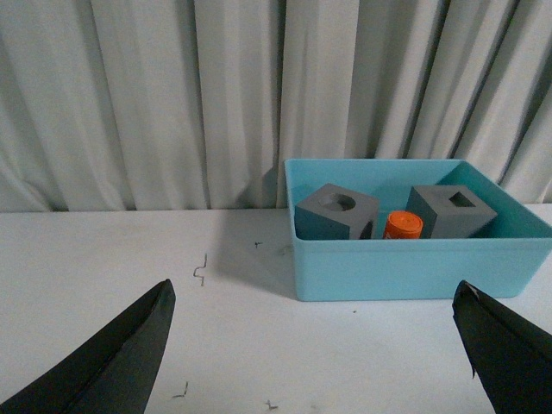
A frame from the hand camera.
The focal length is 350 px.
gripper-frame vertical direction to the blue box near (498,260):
down
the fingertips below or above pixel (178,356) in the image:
above
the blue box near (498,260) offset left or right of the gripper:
right: 0.259 m
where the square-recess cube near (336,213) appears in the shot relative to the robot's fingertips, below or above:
above
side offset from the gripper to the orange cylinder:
right: 0.158 m
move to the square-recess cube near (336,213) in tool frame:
right: 0.074 m; down: 0.165 m; forward: 0.325 m
